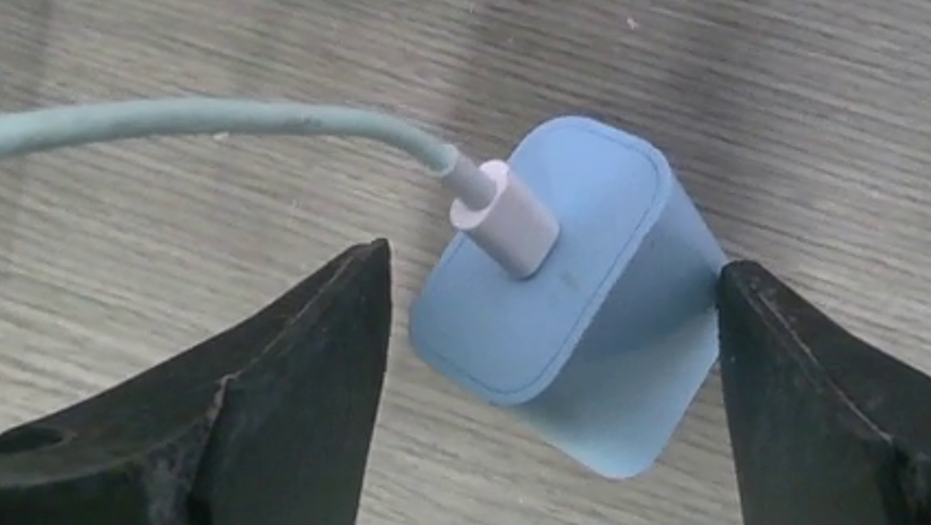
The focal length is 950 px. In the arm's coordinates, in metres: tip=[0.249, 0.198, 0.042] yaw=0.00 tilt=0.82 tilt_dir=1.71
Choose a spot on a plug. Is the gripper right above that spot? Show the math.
Plug: pixel (573, 342)
Spot straight below the gripper: (549, 271)
Offset right in the image ≈ 0.007 m
Offset up in the image ≈ -0.005 m
Image right, in the arm's axes = (cos(yaw), sin(yaw)) = (cos(0.00), sin(0.00)) = (1.000, 0.000)
Image up, in the arm's axes = (-sin(yaw), cos(yaw)) = (0.000, 1.000)
Move = offset right · image right + offset up · image up = 0.007 · (1.000, 0.000) + (-0.005) · (0.000, 1.000) = (0.007, -0.005) m
New position = tip + move = (0.249, 0.198) + (0.007, -0.005) = (0.256, 0.193) m
Distance to move = √(0.007² + (-0.005)²) = 0.009 m
Lined up (within 0.02 m)? 0.009 < 0.02, so yes
